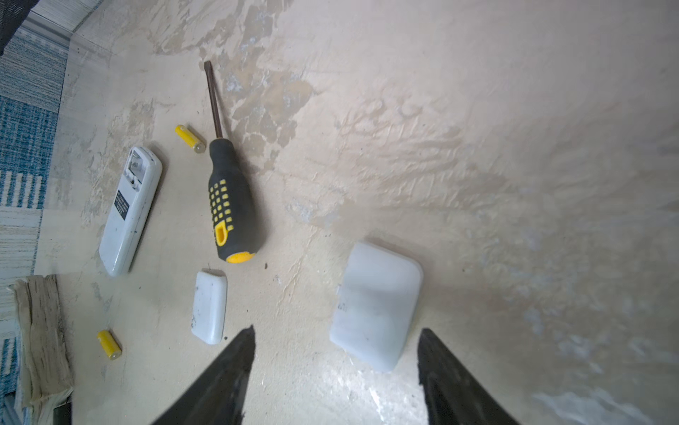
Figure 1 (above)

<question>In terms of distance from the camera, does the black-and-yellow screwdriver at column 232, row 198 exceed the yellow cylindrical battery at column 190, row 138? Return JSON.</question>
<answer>{"answer": false}</answer>
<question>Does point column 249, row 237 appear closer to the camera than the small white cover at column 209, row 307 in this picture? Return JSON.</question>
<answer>{"answer": true}</answer>
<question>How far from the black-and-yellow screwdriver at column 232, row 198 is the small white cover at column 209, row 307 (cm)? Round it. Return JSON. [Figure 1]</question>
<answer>{"answer_cm": 9}</answer>
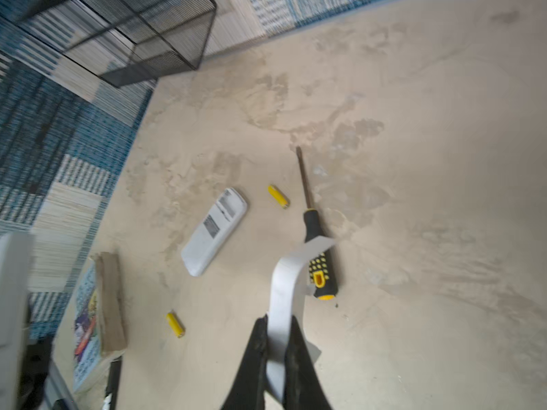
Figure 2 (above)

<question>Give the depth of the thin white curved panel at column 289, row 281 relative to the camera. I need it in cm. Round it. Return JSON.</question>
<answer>{"answer_cm": 9}</answer>
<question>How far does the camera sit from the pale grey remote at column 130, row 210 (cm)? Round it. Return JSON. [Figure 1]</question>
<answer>{"answer_cm": 25}</answer>
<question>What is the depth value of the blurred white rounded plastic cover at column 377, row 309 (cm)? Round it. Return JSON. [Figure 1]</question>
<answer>{"answer_cm": 12}</answer>
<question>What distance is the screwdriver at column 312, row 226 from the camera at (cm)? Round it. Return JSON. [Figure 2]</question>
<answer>{"answer_cm": 26}</answer>
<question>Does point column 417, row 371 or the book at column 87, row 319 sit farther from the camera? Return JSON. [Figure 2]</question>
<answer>{"answer": "book at column 87, row 319"}</answer>
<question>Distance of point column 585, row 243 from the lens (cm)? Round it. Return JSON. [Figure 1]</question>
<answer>{"answer_cm": 9}</answer>
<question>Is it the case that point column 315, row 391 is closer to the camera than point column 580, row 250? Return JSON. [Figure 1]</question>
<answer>{"answer": false}</answer>
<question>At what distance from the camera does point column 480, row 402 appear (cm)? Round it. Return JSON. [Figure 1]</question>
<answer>{"answer_cm": 6}</answer>
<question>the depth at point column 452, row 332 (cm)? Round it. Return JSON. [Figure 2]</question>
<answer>{"answer_cm": 19}</answer>
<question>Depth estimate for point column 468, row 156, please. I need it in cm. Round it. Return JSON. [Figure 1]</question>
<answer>{"answer_cm": 12}</answer>
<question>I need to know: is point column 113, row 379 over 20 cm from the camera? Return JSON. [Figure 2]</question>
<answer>{"answer": true}</answer>
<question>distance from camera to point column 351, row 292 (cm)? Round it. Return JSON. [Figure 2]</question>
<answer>{"answer_cm": 24}</answer>
